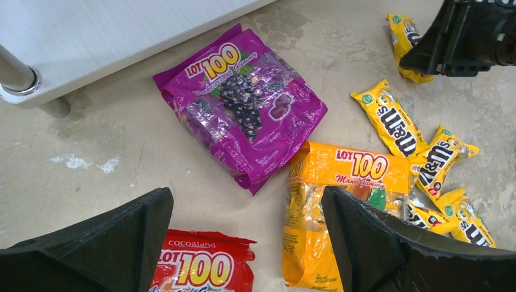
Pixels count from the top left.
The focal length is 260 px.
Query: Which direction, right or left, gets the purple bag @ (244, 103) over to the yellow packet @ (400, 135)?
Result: right
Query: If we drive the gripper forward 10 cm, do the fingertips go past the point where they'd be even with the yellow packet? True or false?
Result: false
